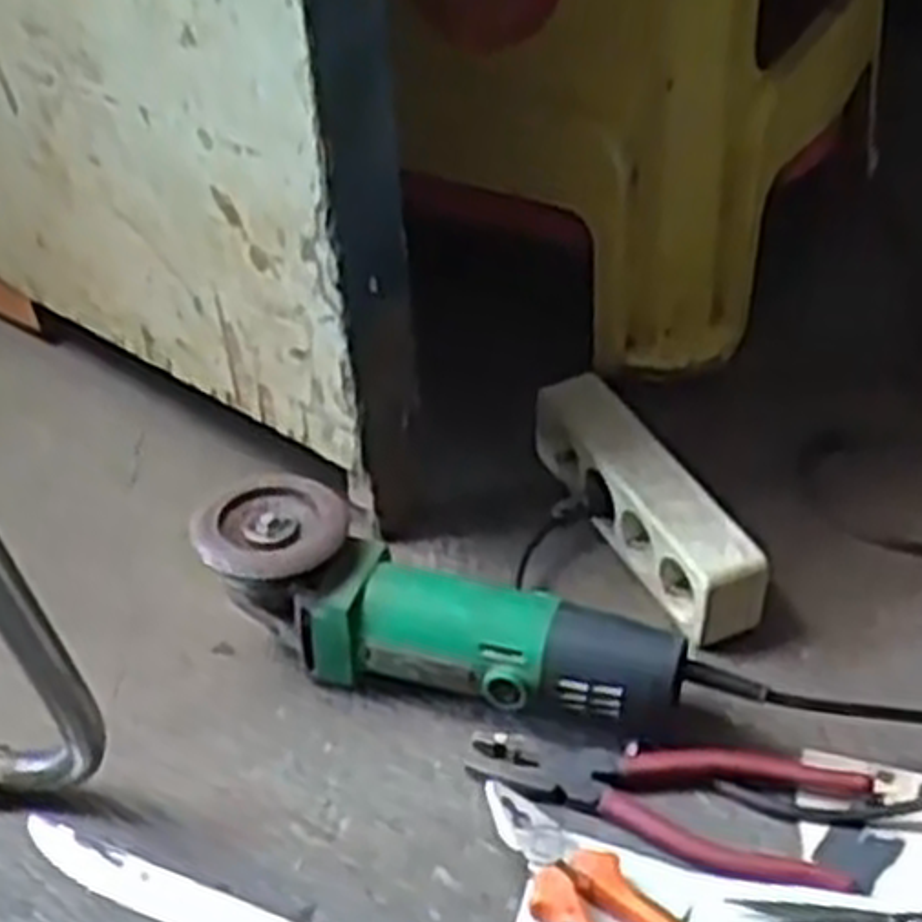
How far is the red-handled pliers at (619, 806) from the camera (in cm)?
70.5
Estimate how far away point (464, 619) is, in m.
0.71
